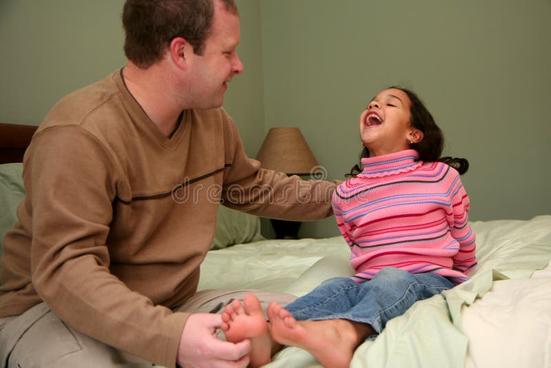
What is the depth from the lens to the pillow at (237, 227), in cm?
249.8
